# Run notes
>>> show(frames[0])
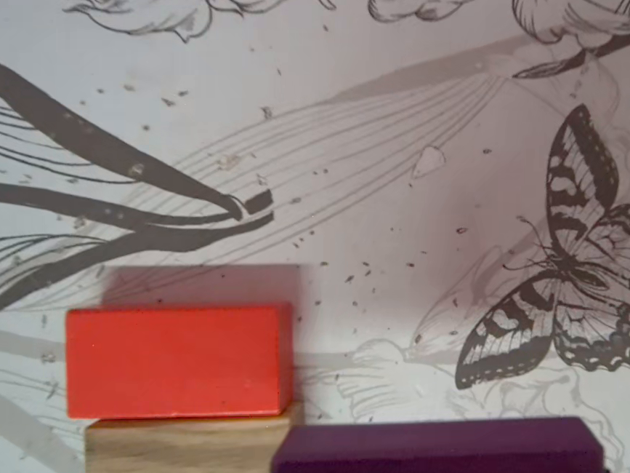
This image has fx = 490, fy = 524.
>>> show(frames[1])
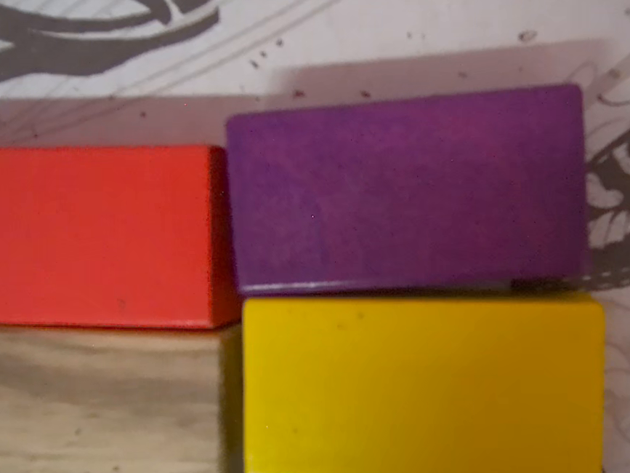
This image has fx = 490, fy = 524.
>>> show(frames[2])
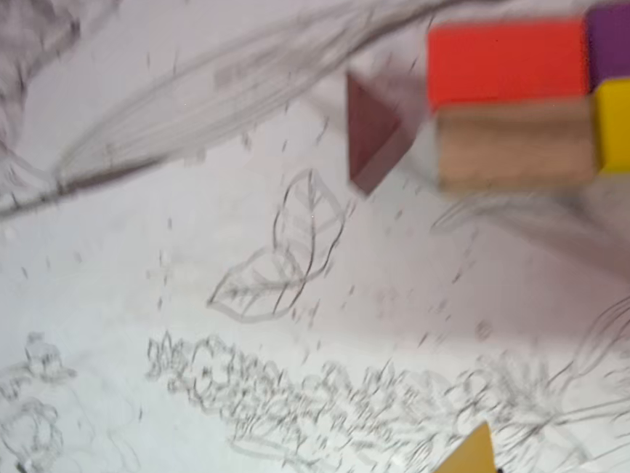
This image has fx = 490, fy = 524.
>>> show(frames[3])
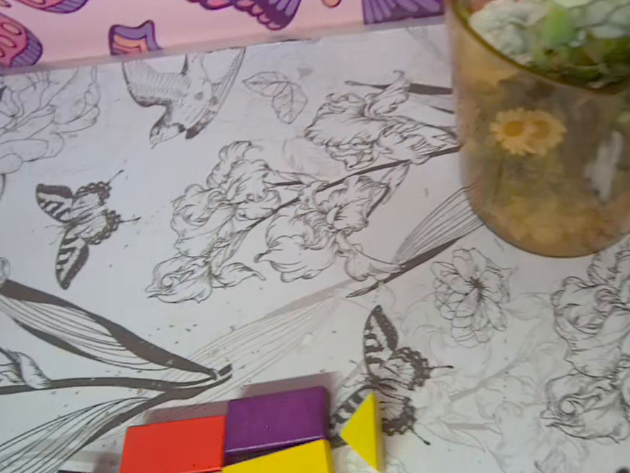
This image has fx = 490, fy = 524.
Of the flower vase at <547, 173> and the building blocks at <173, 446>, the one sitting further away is the building blocks.
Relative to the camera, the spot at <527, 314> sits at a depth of 305 mm.
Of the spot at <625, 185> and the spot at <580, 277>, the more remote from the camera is the spot at <580, 277>.
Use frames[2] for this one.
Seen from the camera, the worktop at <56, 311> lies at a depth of 242 mm.
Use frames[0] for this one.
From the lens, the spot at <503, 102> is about 148 mm away.
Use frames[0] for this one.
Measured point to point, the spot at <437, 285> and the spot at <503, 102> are 59 mm apart.
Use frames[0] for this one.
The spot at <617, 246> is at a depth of 140 mm.
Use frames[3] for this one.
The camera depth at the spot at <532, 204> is 276 mm.
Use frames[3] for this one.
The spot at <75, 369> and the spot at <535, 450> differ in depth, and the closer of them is the spot at <535, 450>.
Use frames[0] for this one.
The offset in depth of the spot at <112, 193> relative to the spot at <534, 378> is 31 mm.
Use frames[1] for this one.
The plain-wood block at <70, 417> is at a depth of 101 mm.
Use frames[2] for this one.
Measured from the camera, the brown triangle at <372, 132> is 177 mm away.
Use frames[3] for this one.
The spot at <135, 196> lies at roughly 434 mm from the camera.
